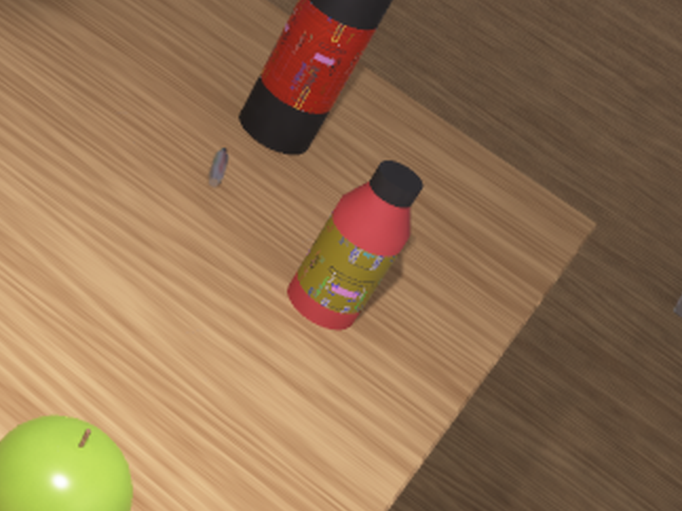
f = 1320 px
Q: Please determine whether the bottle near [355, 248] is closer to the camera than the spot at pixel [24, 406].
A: No.
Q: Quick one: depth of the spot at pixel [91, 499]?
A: The depth is 0.573 m.
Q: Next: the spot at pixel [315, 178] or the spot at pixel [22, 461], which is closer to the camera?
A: The spot at pixel [22, 461] sits closer.
